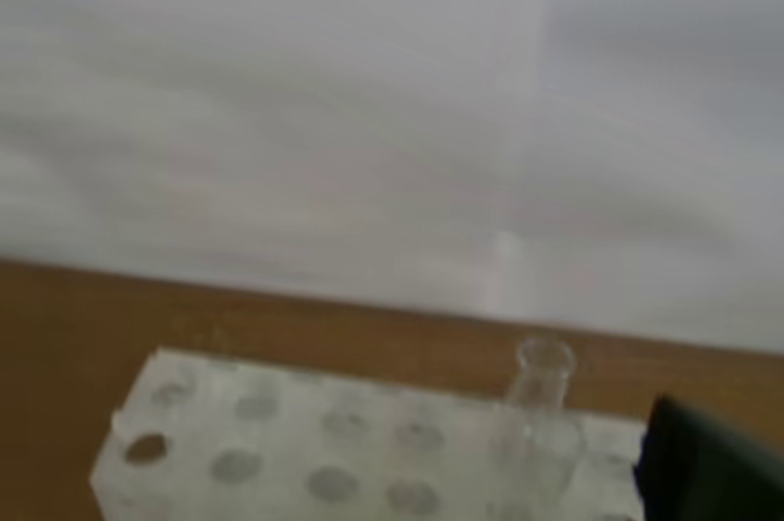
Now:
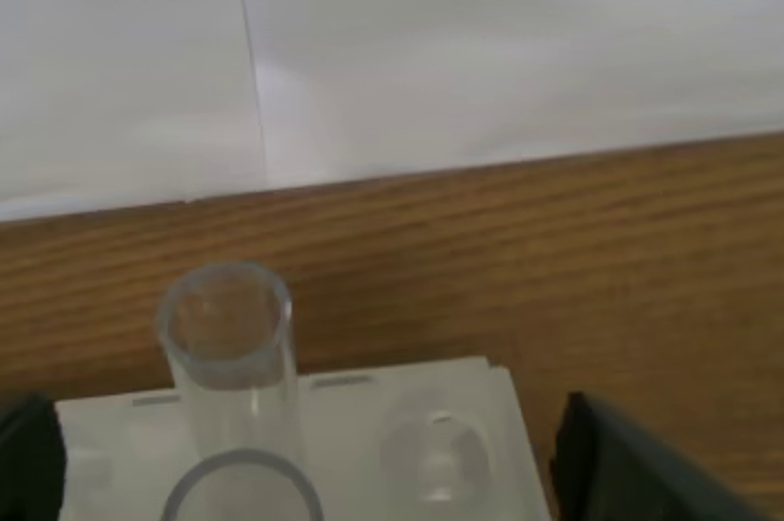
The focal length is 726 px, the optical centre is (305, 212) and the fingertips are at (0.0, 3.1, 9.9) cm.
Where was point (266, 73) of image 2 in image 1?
[502, 241]
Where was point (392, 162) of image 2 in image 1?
[573, 318]
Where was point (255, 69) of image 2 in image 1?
[496, 237]
